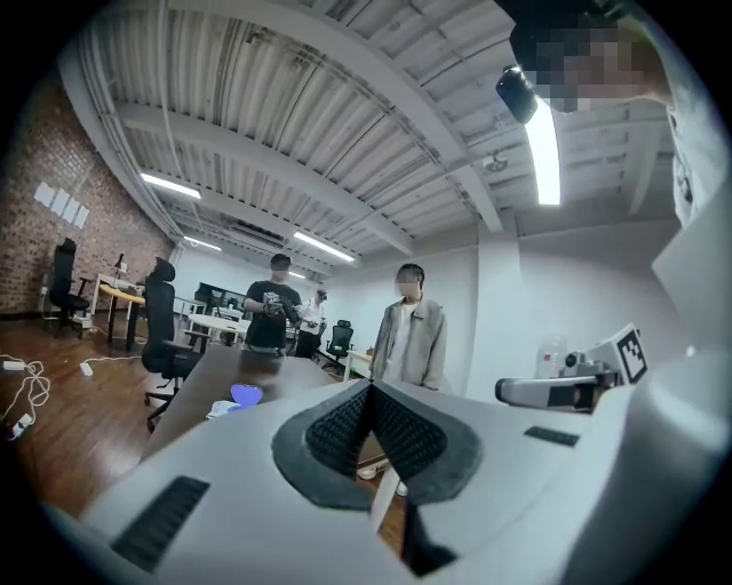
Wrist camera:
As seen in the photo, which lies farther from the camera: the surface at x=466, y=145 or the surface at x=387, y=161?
I'd go with the surface at x=387, y=161.
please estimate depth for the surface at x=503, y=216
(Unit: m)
Looks like 1.92 m.
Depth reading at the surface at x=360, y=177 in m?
It's roughly 2.09 m from the lens.
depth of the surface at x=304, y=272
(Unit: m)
I'd say 5.68 m.
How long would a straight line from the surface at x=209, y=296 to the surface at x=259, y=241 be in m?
Best guess: 2.85 m.
